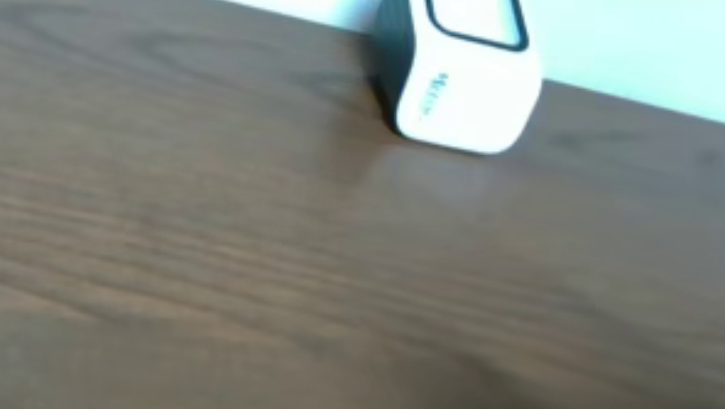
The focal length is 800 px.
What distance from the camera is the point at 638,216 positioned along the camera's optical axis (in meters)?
0.563

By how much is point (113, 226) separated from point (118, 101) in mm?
112

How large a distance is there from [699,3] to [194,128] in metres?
0.438

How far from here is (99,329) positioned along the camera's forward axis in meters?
0.302

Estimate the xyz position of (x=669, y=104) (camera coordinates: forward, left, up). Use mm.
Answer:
(744, -252, 81)

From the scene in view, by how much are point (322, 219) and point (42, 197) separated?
0.475 ft

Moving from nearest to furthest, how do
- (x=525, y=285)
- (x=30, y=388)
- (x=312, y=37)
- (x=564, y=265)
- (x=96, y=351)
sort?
(x=30, y=388), (x=96, y=351), (x=525, y=285), (x=564, y=265), (x=312, y=37)

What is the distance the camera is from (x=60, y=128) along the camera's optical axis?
39.9 cm

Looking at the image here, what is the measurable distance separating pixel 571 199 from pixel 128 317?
0.330 meters

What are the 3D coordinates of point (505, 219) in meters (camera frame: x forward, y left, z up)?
(0.496, -0.081, -0.010)

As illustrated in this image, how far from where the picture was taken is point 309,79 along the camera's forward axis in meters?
0.549

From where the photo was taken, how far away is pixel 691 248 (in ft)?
1.825

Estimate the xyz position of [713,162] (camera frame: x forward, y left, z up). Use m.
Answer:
(0.688, -0.267, 0.029)

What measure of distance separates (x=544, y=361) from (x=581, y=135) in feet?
0.903

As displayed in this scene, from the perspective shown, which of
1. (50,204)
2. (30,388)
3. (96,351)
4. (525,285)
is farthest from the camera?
(525,285)

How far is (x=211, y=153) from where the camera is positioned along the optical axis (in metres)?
0.433

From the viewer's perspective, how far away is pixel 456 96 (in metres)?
0.517

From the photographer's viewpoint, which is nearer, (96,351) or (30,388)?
(30,388)

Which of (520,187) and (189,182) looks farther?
(520,187)

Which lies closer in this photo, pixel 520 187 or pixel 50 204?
pixel 50 204

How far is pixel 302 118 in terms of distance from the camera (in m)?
0.501

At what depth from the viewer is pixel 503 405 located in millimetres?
361

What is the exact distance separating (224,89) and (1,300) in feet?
0.779
